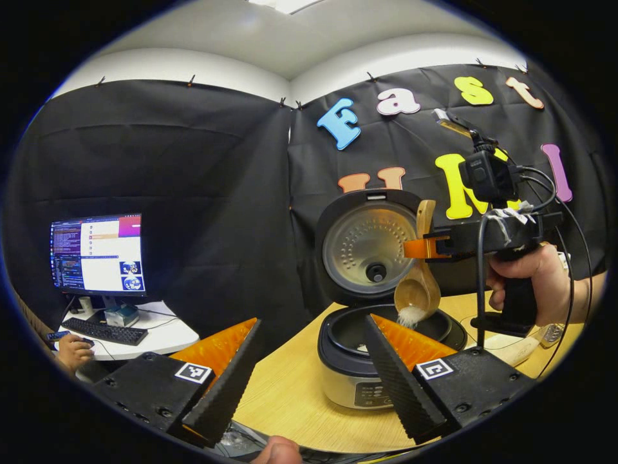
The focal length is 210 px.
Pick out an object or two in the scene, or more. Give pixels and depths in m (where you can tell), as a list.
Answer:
- wooden spoon (418, 283)
- open rice cooker (361, 354): 0.201 m

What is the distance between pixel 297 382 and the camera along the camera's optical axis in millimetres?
300

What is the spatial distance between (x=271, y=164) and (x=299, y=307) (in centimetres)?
85.6

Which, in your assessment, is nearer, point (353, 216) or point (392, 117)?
point (353, 216)

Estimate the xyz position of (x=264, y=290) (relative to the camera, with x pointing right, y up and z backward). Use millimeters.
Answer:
(-213, -315, -914)

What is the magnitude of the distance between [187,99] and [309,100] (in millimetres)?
772

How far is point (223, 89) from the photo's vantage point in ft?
2.551

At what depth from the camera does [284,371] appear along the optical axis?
343mm

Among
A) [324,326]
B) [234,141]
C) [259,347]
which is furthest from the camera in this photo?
[234,141]

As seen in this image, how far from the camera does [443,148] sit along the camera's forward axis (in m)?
0.631

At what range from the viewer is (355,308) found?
0.367 m

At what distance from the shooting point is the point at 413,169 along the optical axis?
28.84 inches

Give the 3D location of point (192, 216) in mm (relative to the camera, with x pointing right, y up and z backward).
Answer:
(-479, 74, -746)

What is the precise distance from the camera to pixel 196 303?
72.2 cm

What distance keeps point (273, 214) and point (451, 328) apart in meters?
0.894

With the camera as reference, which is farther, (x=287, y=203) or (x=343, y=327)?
(x=287, y=203)

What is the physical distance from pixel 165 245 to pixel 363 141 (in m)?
1.014

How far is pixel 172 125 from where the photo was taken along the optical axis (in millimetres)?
637
